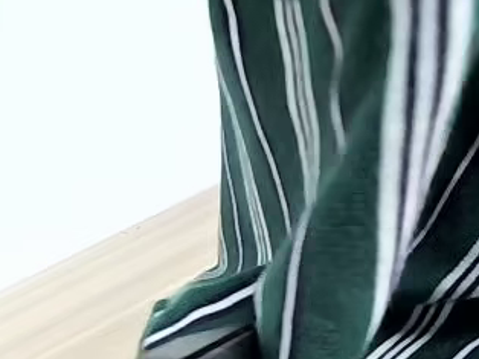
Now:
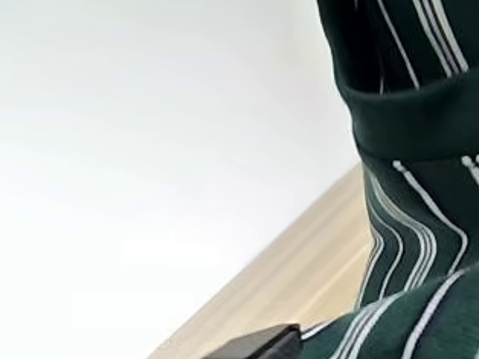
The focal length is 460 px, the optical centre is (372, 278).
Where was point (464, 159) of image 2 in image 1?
moved
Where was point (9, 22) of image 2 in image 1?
out of view
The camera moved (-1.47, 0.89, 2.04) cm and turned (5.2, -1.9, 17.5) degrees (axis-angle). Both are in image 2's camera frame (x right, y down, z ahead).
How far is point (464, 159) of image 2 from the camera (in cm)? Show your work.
Match in image 1: it moved, so can't triangulate
Estimated depth ≈ 12.4 cm
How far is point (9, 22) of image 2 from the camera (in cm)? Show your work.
Match in image 1: out of view, so can't triangulate
Estimated depth ≈ 51.4 cm
